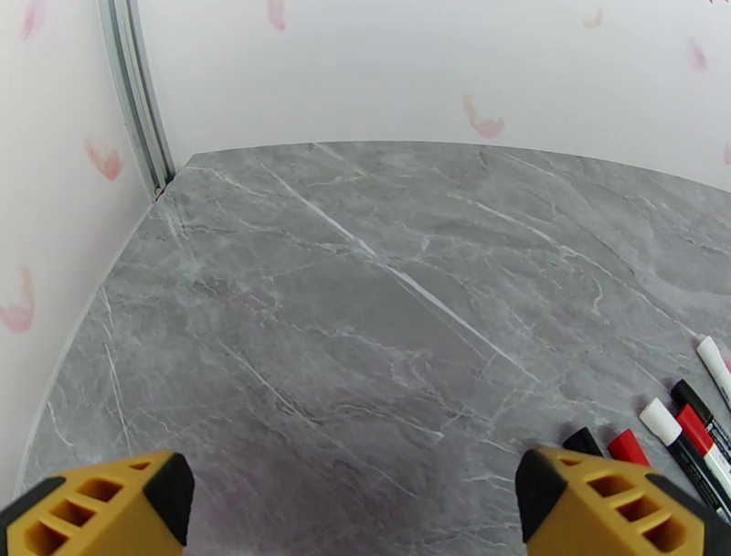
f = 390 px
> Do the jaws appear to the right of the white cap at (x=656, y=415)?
No.
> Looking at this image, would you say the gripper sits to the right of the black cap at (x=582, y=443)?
No.
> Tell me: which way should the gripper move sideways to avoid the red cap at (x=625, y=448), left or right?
Left.
